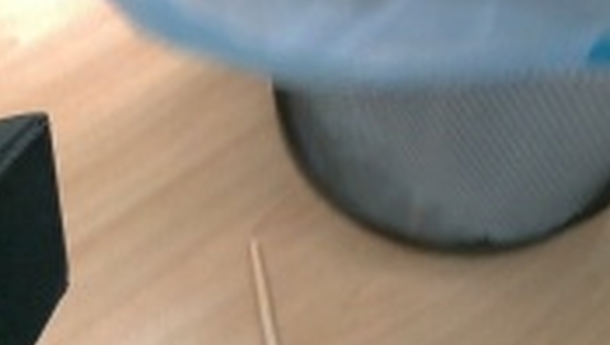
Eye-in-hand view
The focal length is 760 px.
For my depth test, please say which of the bin seen at (496, 158) and the surface at (130, 60) is the farther object.
Answer:
the surface at (130, 60)
For my depth test, please say which of the surface at (137, 311) and the surface at (151, 54) is the farther object.
Answer:
the surface at (151, 54)
For my depth test, please say which of the surface at (454, 221) and the surface at (123, 144) is the farther object.
Answer:
the surface at (123, 144)
